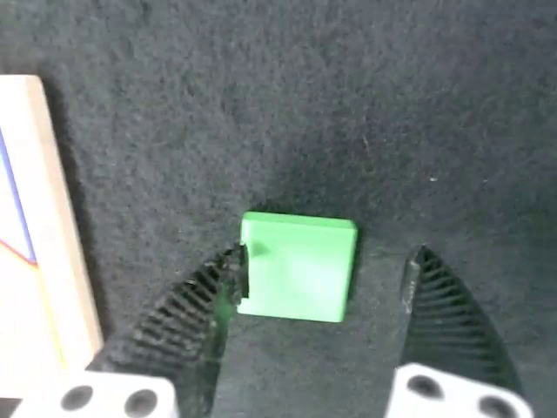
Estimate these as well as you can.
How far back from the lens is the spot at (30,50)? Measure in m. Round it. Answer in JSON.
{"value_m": 0.12}

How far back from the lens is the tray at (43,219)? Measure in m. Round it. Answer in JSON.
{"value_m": 0.13}

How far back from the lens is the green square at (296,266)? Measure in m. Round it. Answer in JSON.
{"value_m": 0.13}

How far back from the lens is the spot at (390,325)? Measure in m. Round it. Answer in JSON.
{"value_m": 0.15}

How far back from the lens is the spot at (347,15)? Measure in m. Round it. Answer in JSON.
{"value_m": 0.11}

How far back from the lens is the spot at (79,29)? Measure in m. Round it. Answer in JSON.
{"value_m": 0.12}

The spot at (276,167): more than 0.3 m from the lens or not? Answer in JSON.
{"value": false}

